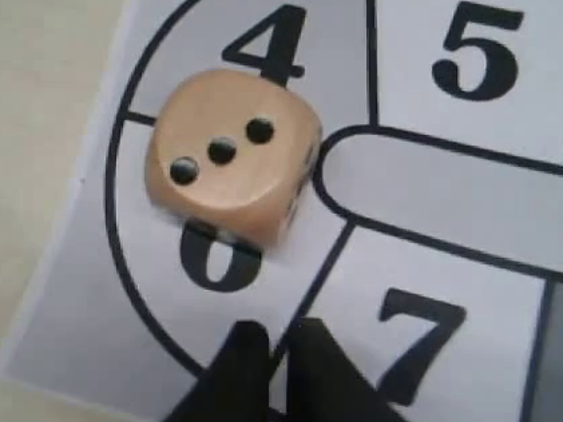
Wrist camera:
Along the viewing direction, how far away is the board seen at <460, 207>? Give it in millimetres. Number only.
147
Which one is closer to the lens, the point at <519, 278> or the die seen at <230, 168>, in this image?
die seen at <230, 168>
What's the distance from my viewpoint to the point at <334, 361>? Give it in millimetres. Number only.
99
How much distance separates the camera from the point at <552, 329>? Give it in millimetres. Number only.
141
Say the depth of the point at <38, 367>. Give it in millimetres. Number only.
145
